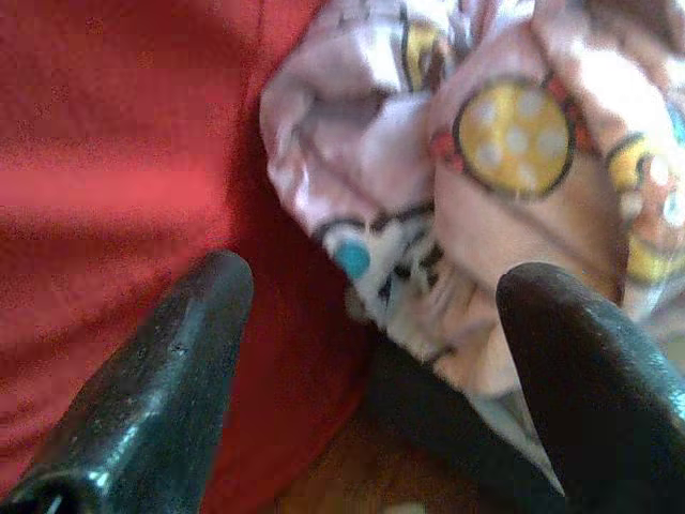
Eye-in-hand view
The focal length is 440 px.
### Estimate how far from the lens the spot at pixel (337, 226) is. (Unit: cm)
Approx. 27.3 cm.

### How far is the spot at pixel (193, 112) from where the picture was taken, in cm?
Approx. 22.0 cm.

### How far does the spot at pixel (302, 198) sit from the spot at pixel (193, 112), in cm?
Approx. 8.6 cm.

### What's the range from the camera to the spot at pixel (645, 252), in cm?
Approx. 19.2 cm.

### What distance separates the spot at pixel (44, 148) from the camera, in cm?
Approx. 15.5 cm.

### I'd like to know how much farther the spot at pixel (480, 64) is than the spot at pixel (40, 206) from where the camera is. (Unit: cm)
Approx. 9.0 cm.

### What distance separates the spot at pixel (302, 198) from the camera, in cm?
Approx. 28.1 cm.

